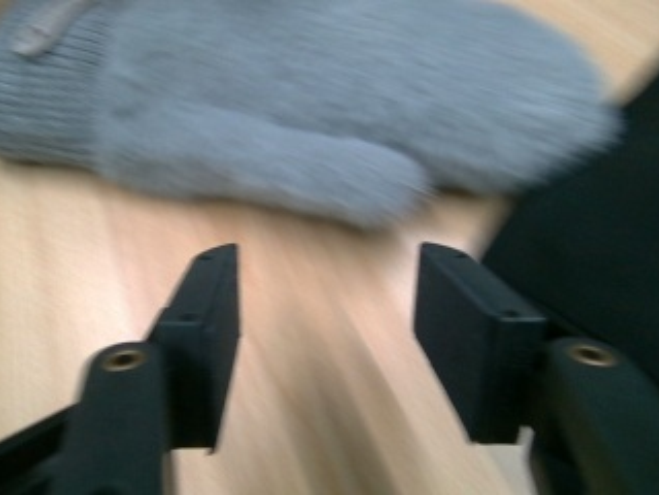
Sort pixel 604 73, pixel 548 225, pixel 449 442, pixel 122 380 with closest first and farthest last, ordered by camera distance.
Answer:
1. pixel 122 380
2. pixel 449 442
3. pixel 548 225
4. pixel 604 73

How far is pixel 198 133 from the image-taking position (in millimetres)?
150

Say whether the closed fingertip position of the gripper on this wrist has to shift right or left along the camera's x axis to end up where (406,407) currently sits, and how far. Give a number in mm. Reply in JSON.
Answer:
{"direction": "right", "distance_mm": 22}

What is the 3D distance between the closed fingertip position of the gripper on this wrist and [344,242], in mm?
38

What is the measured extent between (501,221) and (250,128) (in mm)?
88

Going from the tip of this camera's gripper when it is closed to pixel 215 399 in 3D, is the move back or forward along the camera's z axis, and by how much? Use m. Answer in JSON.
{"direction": "back", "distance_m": 0.041}

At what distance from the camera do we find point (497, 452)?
0.12 metres

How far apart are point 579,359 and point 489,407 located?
16mm

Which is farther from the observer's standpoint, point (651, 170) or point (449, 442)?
point (651, 170)

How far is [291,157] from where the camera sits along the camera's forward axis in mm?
144

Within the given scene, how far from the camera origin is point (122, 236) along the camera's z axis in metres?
0.15

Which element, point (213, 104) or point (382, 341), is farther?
point (213, 104)

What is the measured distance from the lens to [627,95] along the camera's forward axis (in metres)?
0.18

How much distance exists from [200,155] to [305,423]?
9.1cm

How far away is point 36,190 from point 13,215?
0.01m

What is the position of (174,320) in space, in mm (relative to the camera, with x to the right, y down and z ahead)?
(-24, 11, 68)

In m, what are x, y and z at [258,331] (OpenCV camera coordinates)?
(-0.022, 0.025, 0.134)

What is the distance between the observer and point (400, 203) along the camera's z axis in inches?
5.62

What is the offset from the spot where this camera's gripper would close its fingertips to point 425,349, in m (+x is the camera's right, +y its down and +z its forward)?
(0.021, 0.015, -0.017)

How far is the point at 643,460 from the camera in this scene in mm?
52

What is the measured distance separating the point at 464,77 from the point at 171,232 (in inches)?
4.46

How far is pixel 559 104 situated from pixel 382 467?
125 mm

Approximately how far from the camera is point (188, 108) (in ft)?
0.51

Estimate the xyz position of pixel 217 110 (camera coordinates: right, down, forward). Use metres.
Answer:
(-0.040, -0.048, 0.154)

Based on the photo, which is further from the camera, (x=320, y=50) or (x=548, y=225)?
(x=320, y=50)

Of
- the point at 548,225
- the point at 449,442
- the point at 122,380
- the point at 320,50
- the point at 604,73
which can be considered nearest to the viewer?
the point at 122,380

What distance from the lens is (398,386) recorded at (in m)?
0.13
